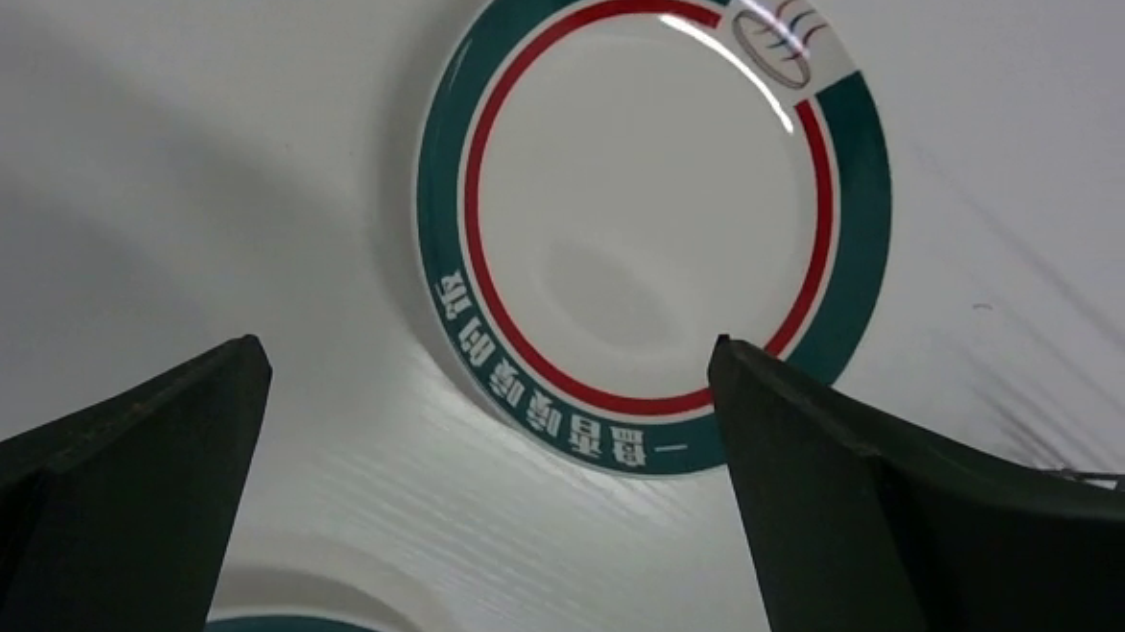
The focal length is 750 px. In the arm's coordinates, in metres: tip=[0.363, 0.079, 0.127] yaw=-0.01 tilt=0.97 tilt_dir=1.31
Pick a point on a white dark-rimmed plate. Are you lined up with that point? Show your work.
White dark-rimmed plate: pixel (653, 171)
Spot straight below the gripper: (380, 332)
Offset right in the picture ≈ 0.105 m
Offset up in the picture ≈ 0.060 m
Picture right, in the arm's axes = (cos(yaw), sin(yaw)) = (cos(-0.01), sin(-0.01)) = (1.000, -0.010)
Picture up, in the arm's axes = (-sin(yaw), cos(yaw)) = (0.010, 1.000)
Move = offset right · picture right + offset up · picture up = 0.105 · (1.000, -0.010) + 0.060 · (0.010, 1.000) = (0.106, 0.059) m
Target = tip + move = (0.363, 0.079) + (0.106, 0.059) = (0.469, 0.138) m
Distance to move = √(0.106² + 0.059²) = 0.121 m
Lined up (within 0.02 m)? 0.121 ≥ 0.02, so no
